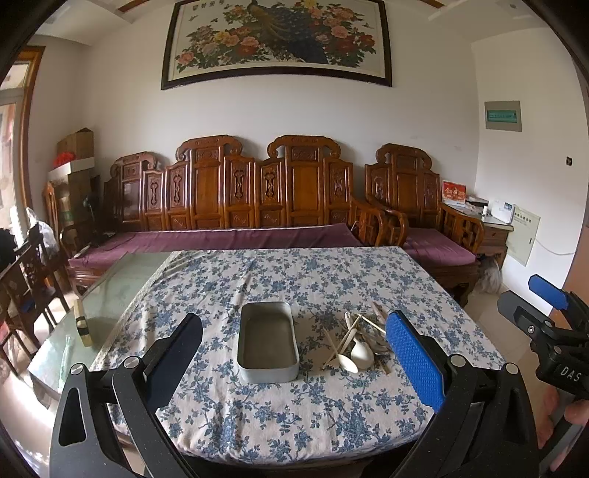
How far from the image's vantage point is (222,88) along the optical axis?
4.246ft

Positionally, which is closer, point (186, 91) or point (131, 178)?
point (186, 91)

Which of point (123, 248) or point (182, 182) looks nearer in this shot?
point (123, 248)

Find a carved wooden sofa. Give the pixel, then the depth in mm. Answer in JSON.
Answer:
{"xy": [240, 205], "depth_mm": 1545}

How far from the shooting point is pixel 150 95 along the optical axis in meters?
1.225

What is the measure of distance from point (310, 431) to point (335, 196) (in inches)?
58.01

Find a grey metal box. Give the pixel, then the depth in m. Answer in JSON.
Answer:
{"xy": [267, 341], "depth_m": 0.504}

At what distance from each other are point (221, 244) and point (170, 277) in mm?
568

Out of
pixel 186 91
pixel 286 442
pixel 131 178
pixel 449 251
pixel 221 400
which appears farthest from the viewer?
pixel 131 178

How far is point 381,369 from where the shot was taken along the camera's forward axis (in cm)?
42.1

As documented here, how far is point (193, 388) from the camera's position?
0.365m

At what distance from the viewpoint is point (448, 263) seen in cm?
110.8

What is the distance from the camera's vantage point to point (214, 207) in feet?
5.046

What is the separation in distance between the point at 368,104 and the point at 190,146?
4.476ft

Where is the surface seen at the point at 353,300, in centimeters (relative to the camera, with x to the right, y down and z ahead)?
(17.8, 15.1, 65.3)

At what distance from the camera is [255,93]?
1335 millimetres

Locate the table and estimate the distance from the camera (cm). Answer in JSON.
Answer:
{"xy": [330, 279], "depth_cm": 75.8}

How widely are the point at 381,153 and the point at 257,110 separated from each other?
3.196 ft

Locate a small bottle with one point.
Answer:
(82, 323)

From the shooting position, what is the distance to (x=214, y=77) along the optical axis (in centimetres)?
123.6

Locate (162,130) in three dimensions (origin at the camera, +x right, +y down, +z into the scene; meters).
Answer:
(-1.035, -0.941, 1.370)
